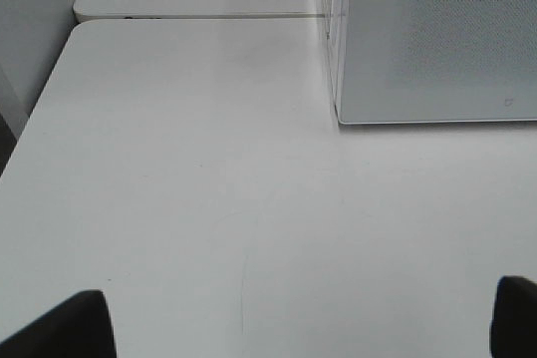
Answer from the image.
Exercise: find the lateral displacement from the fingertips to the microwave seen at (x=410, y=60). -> Right: 10.6cm
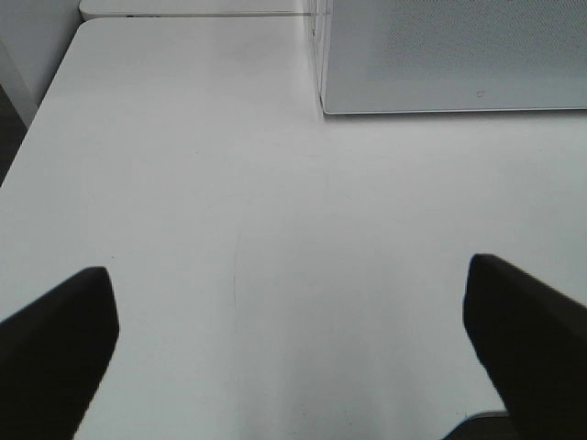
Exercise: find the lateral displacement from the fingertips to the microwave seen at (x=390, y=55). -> Right: 10.6cm
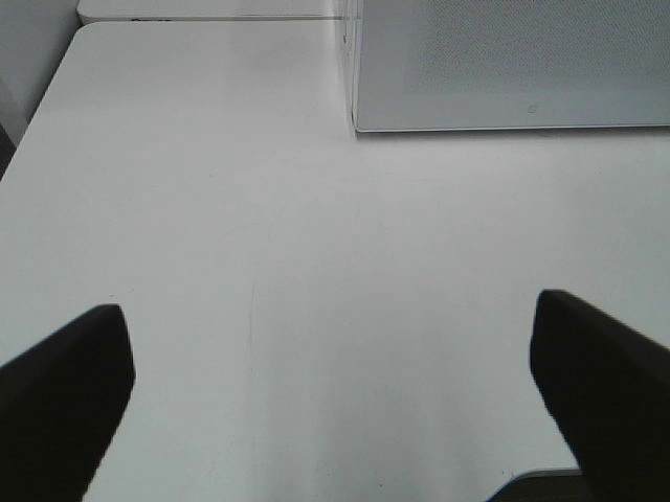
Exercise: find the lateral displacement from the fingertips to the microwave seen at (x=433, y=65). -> Right: 9.7cm
